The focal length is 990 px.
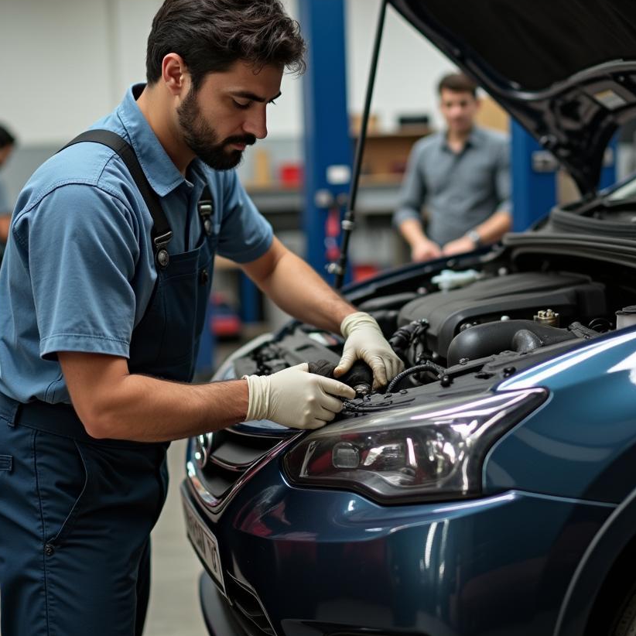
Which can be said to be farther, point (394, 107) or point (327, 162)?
point (394, 107)

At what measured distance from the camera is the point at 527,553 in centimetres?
139

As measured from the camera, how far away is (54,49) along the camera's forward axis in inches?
378

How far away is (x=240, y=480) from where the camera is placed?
172 centimetres

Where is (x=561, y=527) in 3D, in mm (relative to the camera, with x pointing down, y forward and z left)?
(295, 1390, -343)

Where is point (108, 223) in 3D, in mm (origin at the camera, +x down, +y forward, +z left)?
(-148, 1546, 327)

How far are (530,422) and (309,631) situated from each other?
475 millimetres

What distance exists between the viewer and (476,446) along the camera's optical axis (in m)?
1.41

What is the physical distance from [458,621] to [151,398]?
57 centimetres

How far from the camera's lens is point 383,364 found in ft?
6.12

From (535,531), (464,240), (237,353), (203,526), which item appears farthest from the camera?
(464,240)

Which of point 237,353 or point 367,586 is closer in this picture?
point 367,586

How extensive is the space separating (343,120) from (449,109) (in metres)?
1.21

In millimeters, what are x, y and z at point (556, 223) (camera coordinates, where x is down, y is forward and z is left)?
(-220, 2326, -560)

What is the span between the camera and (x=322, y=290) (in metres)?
2.21

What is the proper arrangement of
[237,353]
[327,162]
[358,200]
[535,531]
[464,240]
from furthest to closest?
[358,200]
[327,162]
[464,240]
[237,353]
[535,531]

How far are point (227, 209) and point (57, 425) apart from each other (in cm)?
66

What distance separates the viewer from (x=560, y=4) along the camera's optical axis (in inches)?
84.2

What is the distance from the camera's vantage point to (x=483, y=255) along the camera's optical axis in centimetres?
260

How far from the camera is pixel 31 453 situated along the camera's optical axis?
1680 mm

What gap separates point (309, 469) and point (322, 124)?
4.29 meters

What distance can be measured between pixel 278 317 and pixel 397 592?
750 cm

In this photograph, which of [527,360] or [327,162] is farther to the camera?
[327,162]
